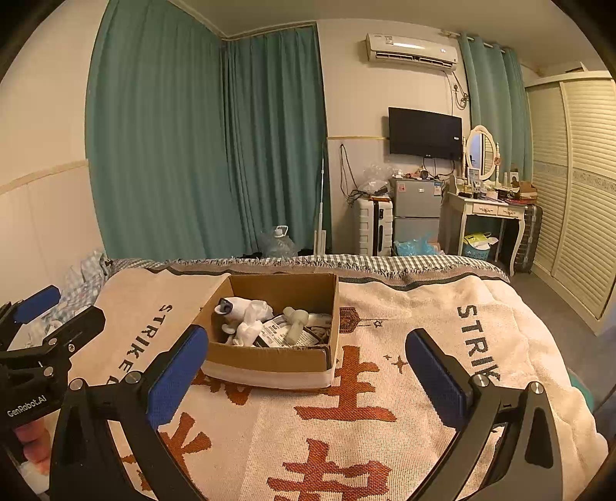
Is the camera closer to the blanket at pixel 385,424 than to the spot at pixel 374,342? (Y/N)
=> Y.
Is the camera closer to the spot at pixel 419,442 than to the spot at pixel 142,210? (Y/N)
=> Y.
Is the camera closer to the spot at pixel 376,284 than to the spot at pixel 325,168? (Y/N)
=> Y.
Is the camera closer to the spot at pixel 175,384 than to the spot at pixel 220,130? (Y/N)
=> Y.
Say how far the blanket at pixel 385,424 is from the spot at pixel 220,130.
=> About 89.5 in.
Work out how far the spot at pixel 325,168 is from the spot at pixel 419,442.
=> About 83.5 in.
